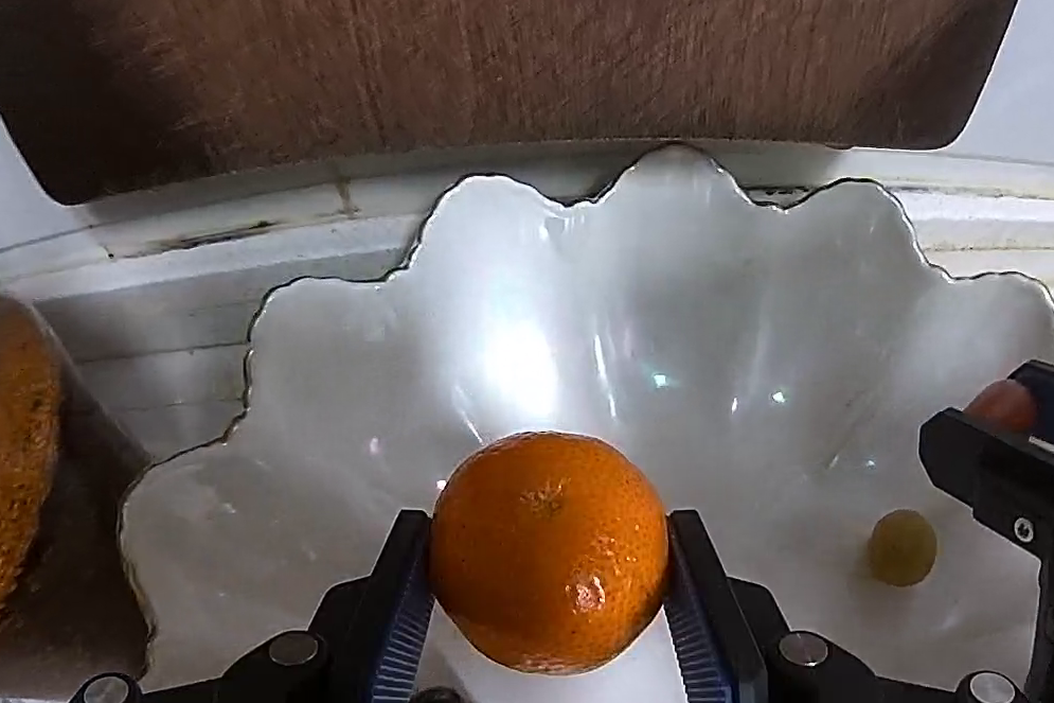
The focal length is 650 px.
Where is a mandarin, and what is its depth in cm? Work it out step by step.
Pixel: (551, 527)
Edges: (430, 552), (667, 552)
Apparent size = 667 - 430 = 237 px
True size: about 4.0 cm
Distance = focal length * true size / apparent size = 650 * 4.0 / 237 = 11.0 cm
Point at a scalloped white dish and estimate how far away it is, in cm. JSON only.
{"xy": [768, 359], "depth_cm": 20.6}
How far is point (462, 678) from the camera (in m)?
0.17
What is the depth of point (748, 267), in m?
0.20
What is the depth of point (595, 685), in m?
0.17
